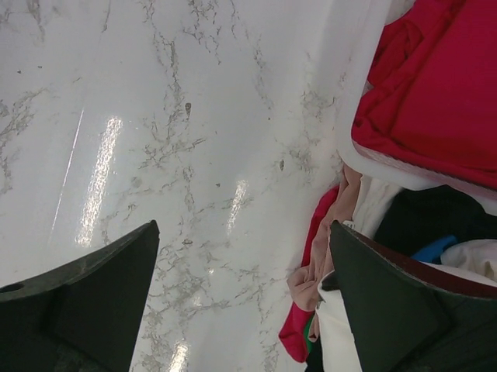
The gripper needs to line up with the cloth near (420, 217); what side-to-side move does that take?
Answer: From here, 15.8 cm to the right.
How far must the jaws travel forward to reach the level of the cloth near (420, 217)?
Answer: Estimated 7.2 cm.
